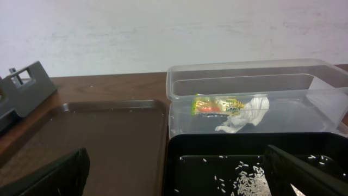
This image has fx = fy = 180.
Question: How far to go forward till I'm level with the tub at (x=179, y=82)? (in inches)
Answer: ~11.5 in

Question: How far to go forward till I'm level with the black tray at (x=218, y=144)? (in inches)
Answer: ~6.3 in

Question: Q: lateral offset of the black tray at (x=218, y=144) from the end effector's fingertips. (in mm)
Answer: right 75 mm

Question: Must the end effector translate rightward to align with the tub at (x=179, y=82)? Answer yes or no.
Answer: yes

